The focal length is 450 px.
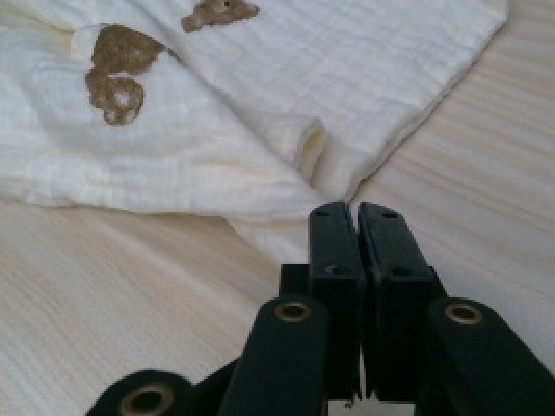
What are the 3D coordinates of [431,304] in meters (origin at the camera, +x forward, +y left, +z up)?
(0.070, -0.024, -0.015)

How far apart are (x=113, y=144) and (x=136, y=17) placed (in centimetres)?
8.2

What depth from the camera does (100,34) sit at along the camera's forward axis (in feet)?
0.631

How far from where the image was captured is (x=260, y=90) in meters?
0.187

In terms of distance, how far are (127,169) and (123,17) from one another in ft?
0.310

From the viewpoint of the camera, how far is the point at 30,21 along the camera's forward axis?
23.1 centimetres

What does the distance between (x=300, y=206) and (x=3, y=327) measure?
10.6cm

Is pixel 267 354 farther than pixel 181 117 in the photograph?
No

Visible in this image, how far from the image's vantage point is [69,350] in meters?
0.145

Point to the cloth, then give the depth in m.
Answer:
(231, 113), 0.159 m

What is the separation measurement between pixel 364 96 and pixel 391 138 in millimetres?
23

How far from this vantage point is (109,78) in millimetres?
181

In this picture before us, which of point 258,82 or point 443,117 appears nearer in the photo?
point 443,117

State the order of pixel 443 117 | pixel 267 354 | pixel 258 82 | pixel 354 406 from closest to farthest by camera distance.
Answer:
pixel 267 354
pixel 354 406
pixel 443 117
pixel 258 82

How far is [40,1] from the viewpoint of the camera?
23.3 centimetres

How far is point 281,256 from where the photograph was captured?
0.134m

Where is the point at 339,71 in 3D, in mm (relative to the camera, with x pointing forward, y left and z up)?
(185, -26, 56)

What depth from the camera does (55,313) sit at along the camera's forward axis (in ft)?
0.500
